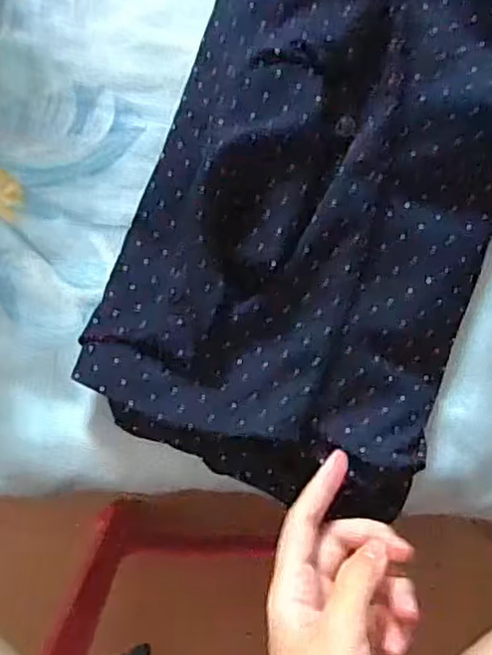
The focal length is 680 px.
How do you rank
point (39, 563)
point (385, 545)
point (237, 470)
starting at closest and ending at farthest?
point (385, 545) → point (237, 470) → point (39, 563)

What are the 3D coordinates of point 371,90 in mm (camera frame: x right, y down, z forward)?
(65, -122, 346)

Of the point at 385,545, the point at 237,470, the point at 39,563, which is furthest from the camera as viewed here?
the point at 39,563

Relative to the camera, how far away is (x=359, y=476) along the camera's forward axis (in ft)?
1.194

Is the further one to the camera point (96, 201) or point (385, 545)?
point (96, 201)

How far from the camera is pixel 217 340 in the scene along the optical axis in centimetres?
37.1

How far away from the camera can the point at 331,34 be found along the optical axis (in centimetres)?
34.4

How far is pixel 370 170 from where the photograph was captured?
1.153 ft

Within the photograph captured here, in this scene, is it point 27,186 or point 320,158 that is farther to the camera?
point 27,186

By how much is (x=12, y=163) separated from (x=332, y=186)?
194 millimetres

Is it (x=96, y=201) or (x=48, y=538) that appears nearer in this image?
(x=96, y=201)

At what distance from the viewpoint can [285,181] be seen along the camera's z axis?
0.351 m

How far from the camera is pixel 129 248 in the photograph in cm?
40.0

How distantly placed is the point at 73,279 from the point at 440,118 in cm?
22.7

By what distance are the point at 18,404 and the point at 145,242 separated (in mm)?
124

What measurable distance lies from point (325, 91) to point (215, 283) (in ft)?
0.373

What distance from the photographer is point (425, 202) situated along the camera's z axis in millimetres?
359

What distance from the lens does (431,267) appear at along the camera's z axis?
367 millimetres

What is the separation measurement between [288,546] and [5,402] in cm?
19.4

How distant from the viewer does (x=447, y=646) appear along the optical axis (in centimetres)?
49.4

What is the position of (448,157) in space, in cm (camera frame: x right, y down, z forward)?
(10.7, -8.9, 35.3)

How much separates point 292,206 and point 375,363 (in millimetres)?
97

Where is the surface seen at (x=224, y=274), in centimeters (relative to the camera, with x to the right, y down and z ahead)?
(-1.1, -2.8, 36.2)
